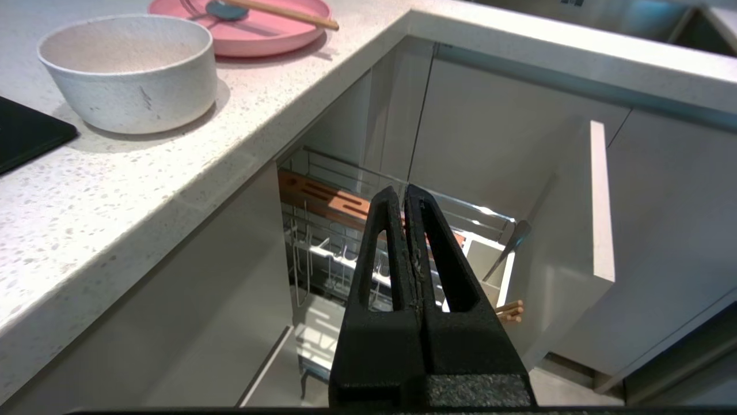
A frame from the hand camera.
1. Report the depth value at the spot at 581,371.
About 40.6 inches
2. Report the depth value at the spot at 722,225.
About 23.9 inches
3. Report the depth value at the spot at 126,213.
About 9.0 inches
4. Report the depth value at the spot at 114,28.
About 12.3 inches
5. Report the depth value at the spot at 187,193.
About 10.1 inches
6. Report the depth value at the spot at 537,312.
About 17.5 inches
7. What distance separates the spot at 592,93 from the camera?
About 22.1 inches
